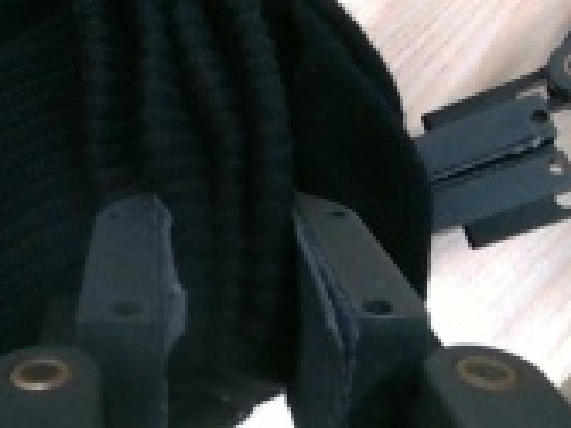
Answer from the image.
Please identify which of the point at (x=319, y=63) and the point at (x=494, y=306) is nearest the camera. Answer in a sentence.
The point at (x=319, y=63) and the point at (x=494, y=306) differ in depth, and the closer of them is the point at (x=319, y=63).
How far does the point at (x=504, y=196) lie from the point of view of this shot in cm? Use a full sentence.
The distance from the camera to the point at (x=504, y=196) comes out to 15.2 cm.
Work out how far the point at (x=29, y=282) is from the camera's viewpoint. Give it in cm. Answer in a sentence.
The point at (x=29, y=282) lies at roughly 11.5 cm from the camera.
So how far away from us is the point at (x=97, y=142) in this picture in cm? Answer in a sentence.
The point at (x=97, y=142) has a depth from the camera of 11.4 cm.
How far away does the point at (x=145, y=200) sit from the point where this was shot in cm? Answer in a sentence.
The camera sees the point at (x=145, y=200) at a depth of 10.3 cm.
